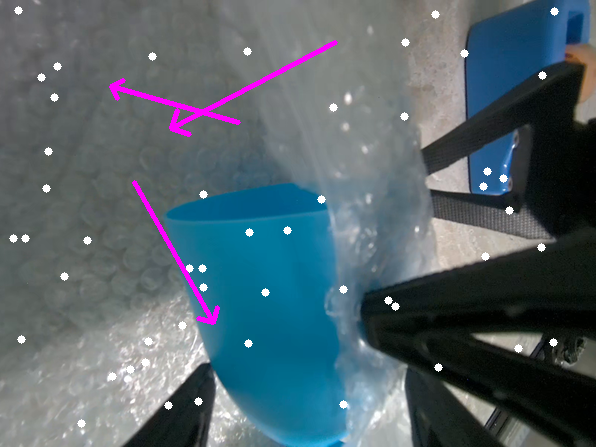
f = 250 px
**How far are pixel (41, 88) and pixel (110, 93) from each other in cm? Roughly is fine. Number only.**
2

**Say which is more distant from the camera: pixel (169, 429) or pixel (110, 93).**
pixel (110, 93)

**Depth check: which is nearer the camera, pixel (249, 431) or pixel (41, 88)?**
pixel (41, 88)

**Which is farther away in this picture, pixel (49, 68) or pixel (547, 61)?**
pixel (547, 61)

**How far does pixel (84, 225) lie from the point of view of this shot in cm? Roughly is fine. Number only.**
11

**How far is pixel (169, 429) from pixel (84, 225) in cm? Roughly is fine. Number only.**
8

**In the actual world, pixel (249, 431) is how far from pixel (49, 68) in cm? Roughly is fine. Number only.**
19

